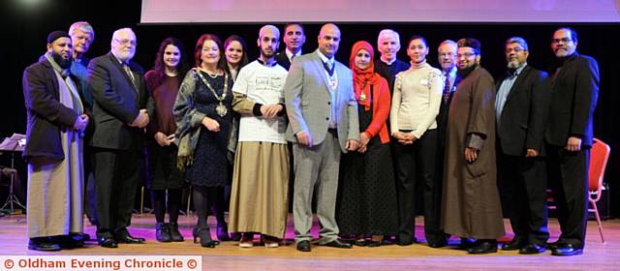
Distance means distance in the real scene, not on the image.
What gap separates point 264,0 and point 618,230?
422cm

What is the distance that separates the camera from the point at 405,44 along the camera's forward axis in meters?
7.17

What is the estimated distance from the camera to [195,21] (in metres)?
6.72

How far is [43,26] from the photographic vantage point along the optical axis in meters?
7.55

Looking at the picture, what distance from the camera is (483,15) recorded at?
21.3ft

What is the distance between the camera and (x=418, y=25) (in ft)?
23.5

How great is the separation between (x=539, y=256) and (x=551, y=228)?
206cm

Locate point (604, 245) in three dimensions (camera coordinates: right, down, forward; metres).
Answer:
(2.23, 0.83, 4.74)

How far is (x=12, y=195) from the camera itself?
24.3 ft

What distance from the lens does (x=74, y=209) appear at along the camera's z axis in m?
4.05

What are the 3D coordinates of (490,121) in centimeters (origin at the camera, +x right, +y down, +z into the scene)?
(121, -9, 418)

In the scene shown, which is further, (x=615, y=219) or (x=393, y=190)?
(x=615, y=219)

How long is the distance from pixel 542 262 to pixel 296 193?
161cm

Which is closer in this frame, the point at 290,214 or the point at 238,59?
the point at 238,59

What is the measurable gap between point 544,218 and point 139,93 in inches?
116

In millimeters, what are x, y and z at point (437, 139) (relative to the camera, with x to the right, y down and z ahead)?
(916, 31, 4500)

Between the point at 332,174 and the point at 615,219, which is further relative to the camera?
the point at 615,219

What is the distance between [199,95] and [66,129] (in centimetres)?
88

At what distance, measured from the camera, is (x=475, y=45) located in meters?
4.32

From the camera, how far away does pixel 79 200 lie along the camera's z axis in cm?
411

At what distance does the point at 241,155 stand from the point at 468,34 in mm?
3932
